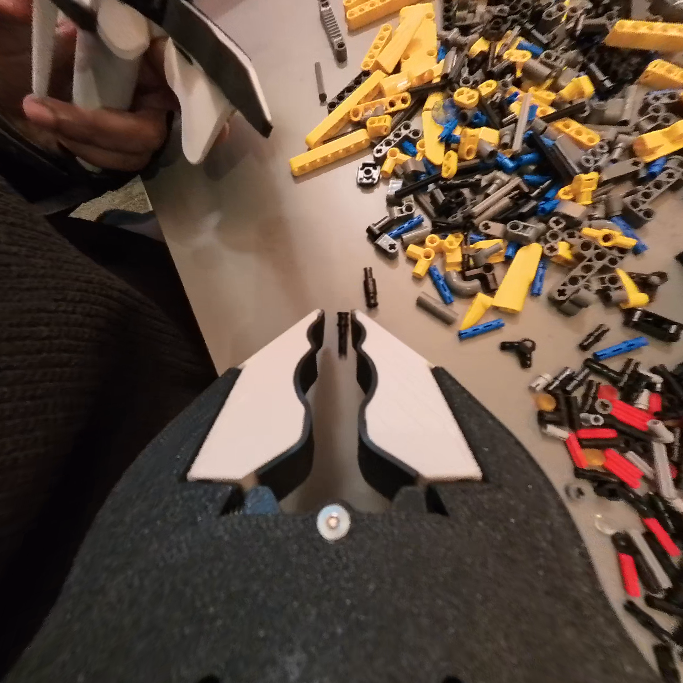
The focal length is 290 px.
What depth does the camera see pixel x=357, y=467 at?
Roughly 15.4 cm from the viewpoint.

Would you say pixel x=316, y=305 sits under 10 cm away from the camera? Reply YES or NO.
NO

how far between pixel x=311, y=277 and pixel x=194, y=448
12.9 cm

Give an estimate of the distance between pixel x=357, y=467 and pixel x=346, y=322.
Looks like 8.0 cm.

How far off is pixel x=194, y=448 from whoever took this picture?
I'd estimate 6.9 cm.

